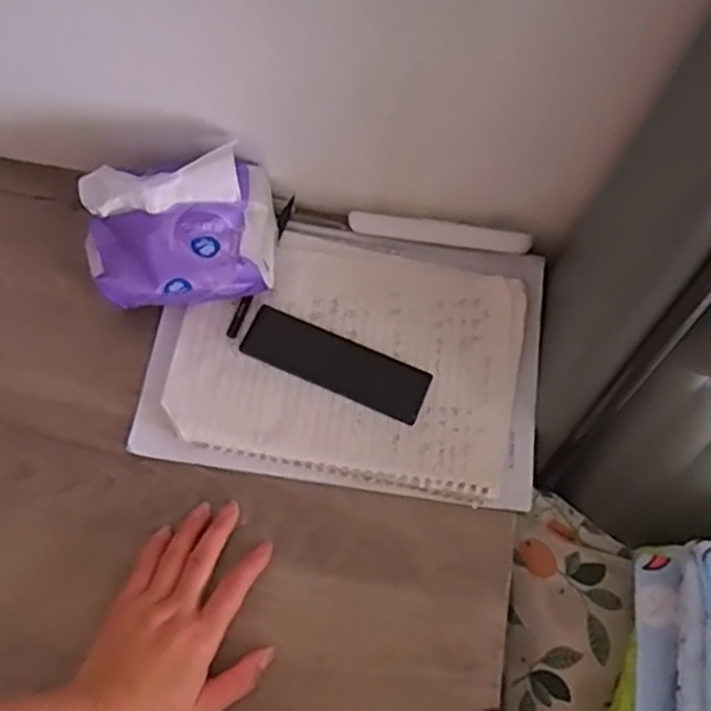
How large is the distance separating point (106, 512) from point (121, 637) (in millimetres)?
87

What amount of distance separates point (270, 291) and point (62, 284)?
0.162 m

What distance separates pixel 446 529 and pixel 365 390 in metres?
0.116

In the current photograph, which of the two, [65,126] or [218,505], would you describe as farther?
[65,126]

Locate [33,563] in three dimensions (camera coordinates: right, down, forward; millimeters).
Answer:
(-217, 140, 479)

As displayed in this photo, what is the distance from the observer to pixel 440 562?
0.501 m

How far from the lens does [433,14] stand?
0.434 metres

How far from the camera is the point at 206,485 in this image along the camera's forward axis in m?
0.509

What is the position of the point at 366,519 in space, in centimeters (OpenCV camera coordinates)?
(0.8, 11.8, 51.0)

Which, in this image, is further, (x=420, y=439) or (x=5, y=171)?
(x=5, y=171)

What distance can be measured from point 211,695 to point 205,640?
0.113ft

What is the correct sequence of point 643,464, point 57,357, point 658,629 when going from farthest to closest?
point 57,357, point 643,464, point 658,629

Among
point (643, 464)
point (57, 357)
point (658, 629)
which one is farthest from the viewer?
point (57, 357)

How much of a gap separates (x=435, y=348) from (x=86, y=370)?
0.263 meters

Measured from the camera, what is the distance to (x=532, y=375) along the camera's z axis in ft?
1.757

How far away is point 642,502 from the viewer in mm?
511

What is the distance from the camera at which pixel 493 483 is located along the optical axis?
0.504 meters

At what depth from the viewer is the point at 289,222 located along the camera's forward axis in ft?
1.858

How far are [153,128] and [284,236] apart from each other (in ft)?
0.423

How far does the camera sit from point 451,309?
553 millimetres

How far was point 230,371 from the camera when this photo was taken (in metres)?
0.525

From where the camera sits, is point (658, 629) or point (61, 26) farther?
point (61, 26)

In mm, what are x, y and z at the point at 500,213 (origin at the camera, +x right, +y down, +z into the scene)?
(113, -111, 559)
